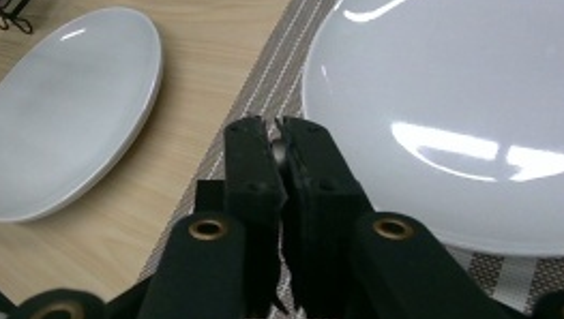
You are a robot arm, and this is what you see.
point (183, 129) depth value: 31.9 cm.
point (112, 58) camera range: 38.0 cm.
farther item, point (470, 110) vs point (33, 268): Point (33, 268).
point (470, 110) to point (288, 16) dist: 15.0 cm.
